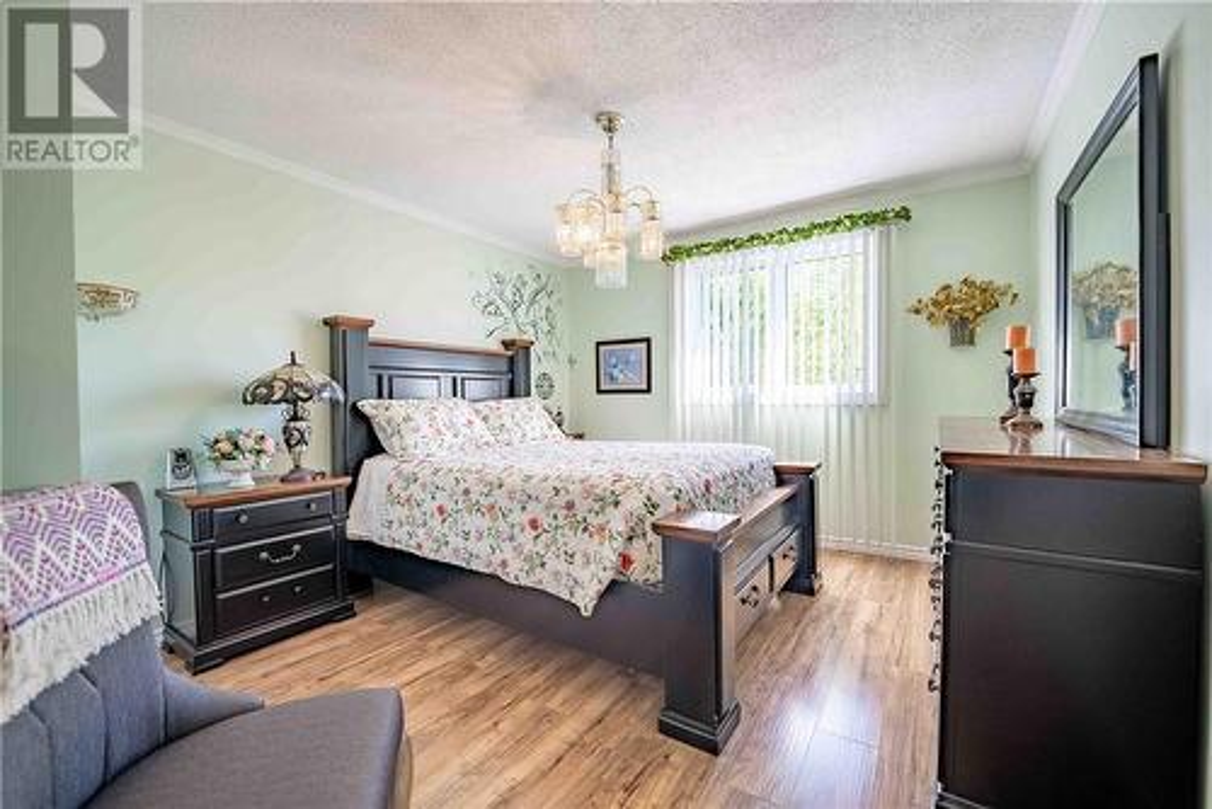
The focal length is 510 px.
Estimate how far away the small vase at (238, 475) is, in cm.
253.1
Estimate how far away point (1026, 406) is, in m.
2.021
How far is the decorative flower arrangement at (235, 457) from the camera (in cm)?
252.7
